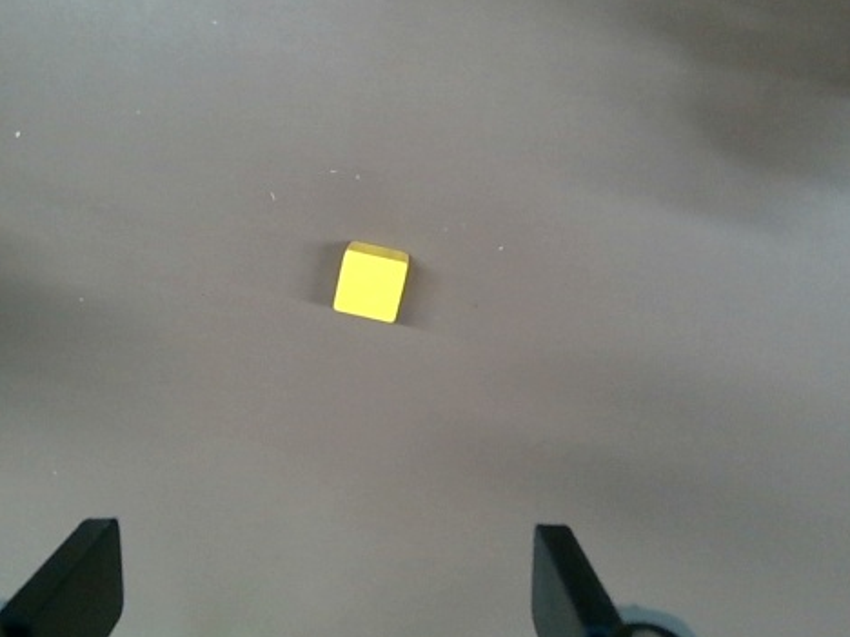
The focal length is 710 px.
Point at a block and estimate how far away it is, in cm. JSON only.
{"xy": [373, 273], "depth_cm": 54.4}
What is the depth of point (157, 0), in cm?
55.6
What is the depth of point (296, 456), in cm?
63.2
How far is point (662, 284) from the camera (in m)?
0.58
